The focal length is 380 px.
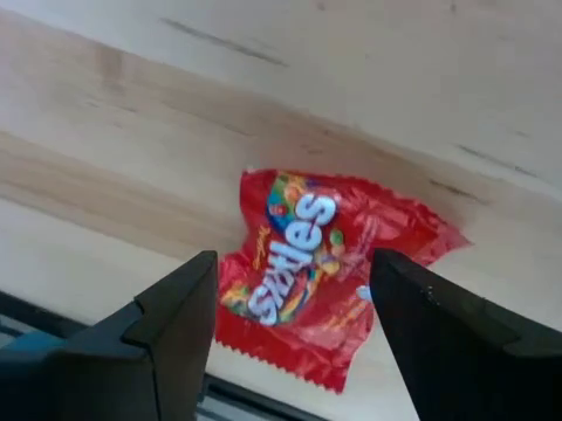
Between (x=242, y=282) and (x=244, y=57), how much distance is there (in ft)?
0.239

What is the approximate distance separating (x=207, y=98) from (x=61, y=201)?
0.082 metres

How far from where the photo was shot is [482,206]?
114mm

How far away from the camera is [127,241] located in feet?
0.509

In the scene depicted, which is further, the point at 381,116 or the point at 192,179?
the point at 192,179

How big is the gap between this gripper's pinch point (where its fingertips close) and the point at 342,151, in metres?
0.038

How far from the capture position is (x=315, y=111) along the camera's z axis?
0.110 metres

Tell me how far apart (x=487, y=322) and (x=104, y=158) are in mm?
126

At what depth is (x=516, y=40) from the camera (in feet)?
0.299

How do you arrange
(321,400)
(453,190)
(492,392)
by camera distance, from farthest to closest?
1. (321,400)
2. (453,190)
3. (492,392)

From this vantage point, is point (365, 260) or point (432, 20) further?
point (365, 260)

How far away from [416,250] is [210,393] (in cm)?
13.5

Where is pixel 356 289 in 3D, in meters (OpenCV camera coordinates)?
(0.024, 0.026, 0.125)

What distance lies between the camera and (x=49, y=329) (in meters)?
0.202

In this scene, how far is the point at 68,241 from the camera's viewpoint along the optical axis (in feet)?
0.535

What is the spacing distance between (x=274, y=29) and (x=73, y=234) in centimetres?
12.0

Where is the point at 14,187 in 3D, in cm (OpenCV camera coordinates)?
(-11.0, -0.9, 15.3)

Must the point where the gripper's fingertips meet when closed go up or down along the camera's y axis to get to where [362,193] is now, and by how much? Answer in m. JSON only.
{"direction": "up", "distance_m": 0.023}

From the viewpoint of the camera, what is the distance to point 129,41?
0.111 metres

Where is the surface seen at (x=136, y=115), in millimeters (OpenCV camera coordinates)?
(-48, -31, 124)

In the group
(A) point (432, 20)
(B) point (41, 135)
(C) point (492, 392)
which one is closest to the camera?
(C) point (492, 392)

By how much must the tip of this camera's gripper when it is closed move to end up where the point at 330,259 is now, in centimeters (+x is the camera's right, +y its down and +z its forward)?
(0.8, -0.3, 1.0)

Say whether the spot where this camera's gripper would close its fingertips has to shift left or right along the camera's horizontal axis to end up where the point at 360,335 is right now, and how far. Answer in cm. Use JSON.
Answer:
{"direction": "right", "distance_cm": 2.1}

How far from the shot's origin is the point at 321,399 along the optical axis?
0.593 feet

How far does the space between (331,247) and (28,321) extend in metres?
0.182

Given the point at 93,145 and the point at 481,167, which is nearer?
the point at 481,167

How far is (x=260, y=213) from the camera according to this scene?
4.66 inches
